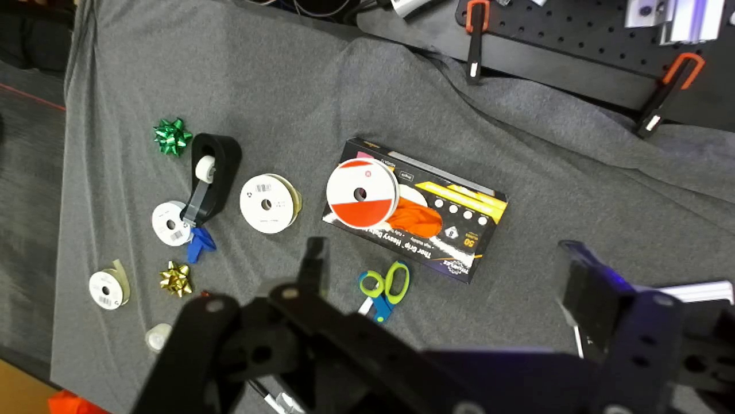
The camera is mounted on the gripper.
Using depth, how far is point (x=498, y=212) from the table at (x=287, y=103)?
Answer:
38.4 cm
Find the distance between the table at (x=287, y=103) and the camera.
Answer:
70.6 cm
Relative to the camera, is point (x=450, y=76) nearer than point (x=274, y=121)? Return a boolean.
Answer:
True
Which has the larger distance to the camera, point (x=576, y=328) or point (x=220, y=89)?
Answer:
Point (x=220, y=89)
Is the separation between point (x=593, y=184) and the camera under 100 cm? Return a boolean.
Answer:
True
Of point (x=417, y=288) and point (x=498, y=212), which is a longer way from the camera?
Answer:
Point (x=417, y=288)
